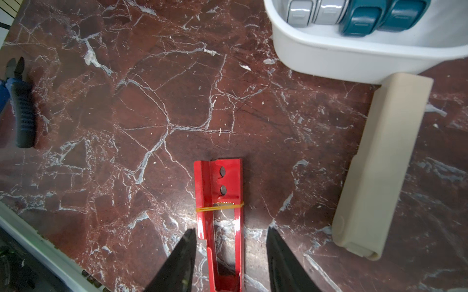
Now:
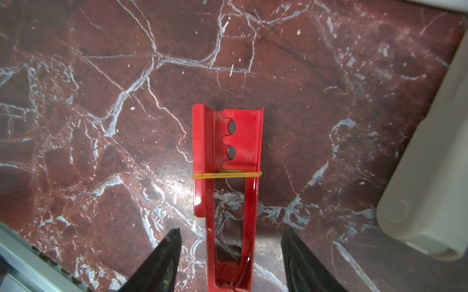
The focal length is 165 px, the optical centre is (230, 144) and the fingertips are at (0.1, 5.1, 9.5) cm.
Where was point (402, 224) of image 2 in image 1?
[341, 234]
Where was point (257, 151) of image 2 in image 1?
[240, 188]
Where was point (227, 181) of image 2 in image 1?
[222, 211]
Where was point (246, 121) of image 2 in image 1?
[232, 167]
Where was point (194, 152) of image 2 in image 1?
[196, 192]
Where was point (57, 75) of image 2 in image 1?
[104, 143]
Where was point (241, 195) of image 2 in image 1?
[233, 221]
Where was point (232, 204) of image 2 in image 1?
[227, 228]
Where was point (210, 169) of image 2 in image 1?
[209, 203]
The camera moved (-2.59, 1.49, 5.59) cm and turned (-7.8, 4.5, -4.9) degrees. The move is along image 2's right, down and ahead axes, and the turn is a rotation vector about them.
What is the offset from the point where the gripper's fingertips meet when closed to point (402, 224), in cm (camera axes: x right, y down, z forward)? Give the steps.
Match in image 1: (341, 234)
Lens distortion: small
With the camera's turn undone = (341, 234) rotated by (7.8, -4.5, 4.9) degrees = (311, 211)
Disparity in x = 311 - 402 = -91 px
Pixels from centre = 311 - 230 = 81 px
Depth = (focal length * move right - pixels from centre * move ahead) / disparity = (165 * (-2.59) - 81 * 5.59) / (-91) = (-427.35 - 452.79) / (-91) = -880.14 / (-91) = 9.7 cm
Right of the camera ≈ 10.2 cm
Down from the camera ≈ 4.4 cm
Offset = (right, down, depth) - fingertips = (10.2, 4.4, 9.7) - (0.1, 5.1, 9.5) = (10.1, -0.7, 0.2) cm
Between the fingers? no
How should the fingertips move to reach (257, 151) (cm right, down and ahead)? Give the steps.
Match in image 1: (240, 188)
Lens distortion: small
With the camera's turn undone = (240, 188) rotated by (7.8, -4.5, 4.9) degrees = (224, 165)
Disparity in x = 224 - 257 = -33 px
Pixels from centre = 224 - 230 = -6 px
Depth = (focal length * move right - pixels from centre * move ahead) / disparity = (165 * (-2.59) - (-6) * 5.59) / (-33) = (-427.35 - (-33.54)) / (-33) = -393.81 / (-33) = 11.9 cm
Right of the camera = (x - centre x) * depth / focal length = (257 - 230) * 11.9 / 165 = 1.9 cm
Down from the camera = (y - centre y) * depth / focal length = (151 - 144) * 11.9 / 165 = 0.5 cm
Offset = (right, down, depth) - fingertips = (1.9, 0.5, 11.9) - (0.1, 5.1, 9.5) = (1.8, -4.6, 2.4) cm
Between the fingers? no
